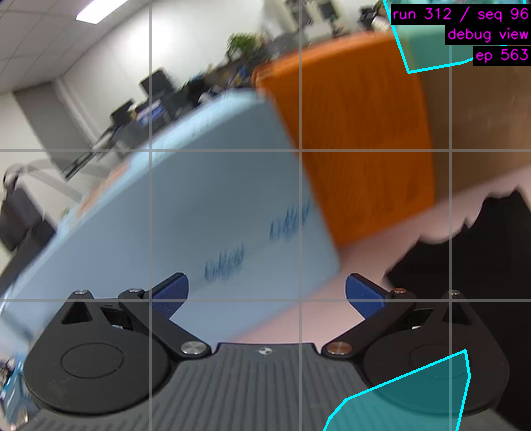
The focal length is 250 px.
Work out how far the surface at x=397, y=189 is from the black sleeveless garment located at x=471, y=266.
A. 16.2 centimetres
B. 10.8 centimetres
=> A. 16.2 centimetres
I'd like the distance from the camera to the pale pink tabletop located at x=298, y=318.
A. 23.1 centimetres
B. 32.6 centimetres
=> B. 32.6 centimetres
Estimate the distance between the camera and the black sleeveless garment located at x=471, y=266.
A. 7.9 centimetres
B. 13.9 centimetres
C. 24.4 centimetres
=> C. 24.4 centimetres
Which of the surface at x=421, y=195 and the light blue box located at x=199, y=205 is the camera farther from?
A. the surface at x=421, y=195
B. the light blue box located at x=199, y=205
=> A. the surface at x=421, y=195
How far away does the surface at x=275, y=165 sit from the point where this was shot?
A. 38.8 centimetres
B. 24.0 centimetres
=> B. 24.0 centimetres
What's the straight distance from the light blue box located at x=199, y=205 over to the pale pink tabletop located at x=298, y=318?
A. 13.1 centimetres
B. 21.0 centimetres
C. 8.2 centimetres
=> B. 21.0 centimetres
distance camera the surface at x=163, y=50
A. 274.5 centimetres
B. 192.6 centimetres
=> A. 274.5 centimetres
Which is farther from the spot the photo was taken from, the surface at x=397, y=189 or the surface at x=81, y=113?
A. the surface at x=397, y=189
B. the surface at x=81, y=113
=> B. the surface at x=81, y=113
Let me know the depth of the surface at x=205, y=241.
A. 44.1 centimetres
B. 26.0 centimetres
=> B. 26.0 centimetres
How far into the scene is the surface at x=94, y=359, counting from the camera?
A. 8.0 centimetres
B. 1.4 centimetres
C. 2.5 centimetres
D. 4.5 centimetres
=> D. 4.5 centimetres
